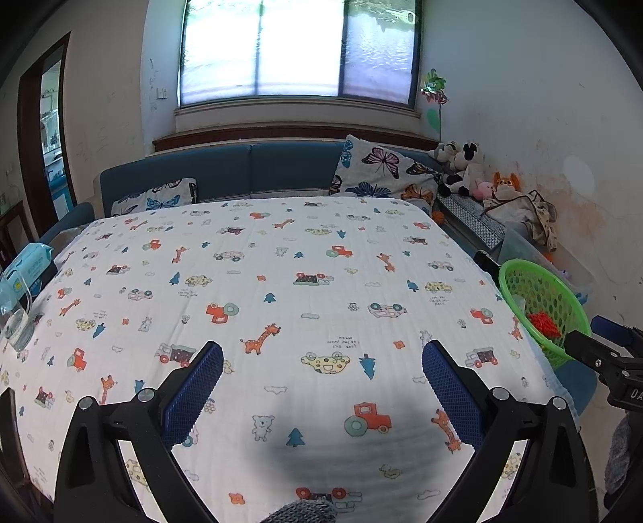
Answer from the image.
Give the range difference of the blue sofa at <248, 169> relative to the spot at <306, 204>.
Around 61.8 centimeters.
Please report the distance between the lens and the spot at <322, 390>.
Around 22.4 centimeters.
Estimate depth: the spot at <318, 258>.
Around 40.0 centimeters.
how far away is the spot at <124, 186> from the camera in this shot
Around 106.6 centimeters.
between the spot at <349, 158> and the spot at <278, 329> which is further from camera
The spot at <349, 158>.
Kindly provide the distance between the blue sofa at <248, 169> and the spot at <318, 258>.
Around 102.8 centimeters.
The spot at <278, 329> from the spot at <322, 390>, distance?
Around 9.2 centimeters.
Say the depth of the spot at <148, 285>.
Around 32.6 centimeters.
